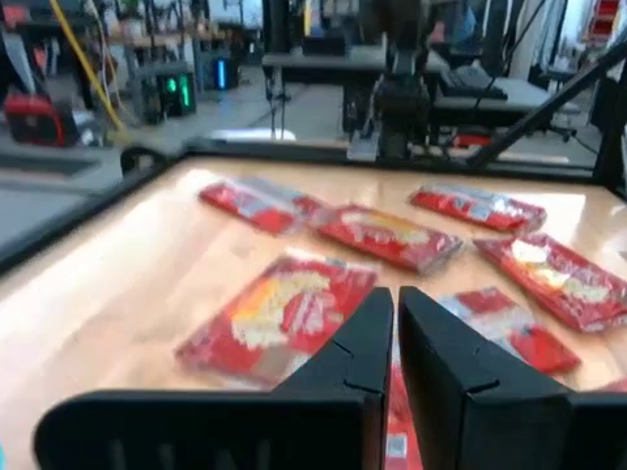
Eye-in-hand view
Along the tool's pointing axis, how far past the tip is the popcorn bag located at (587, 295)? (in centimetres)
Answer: 24.7 cm
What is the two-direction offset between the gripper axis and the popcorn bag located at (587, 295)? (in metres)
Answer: 0.198 m right; 0.124 m down
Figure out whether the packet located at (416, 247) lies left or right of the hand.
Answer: Right
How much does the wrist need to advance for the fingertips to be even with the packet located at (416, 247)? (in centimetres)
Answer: 32.3 cm
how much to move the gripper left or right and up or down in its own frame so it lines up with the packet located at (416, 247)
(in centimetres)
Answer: 5.1 cm right; 10.6 cm down
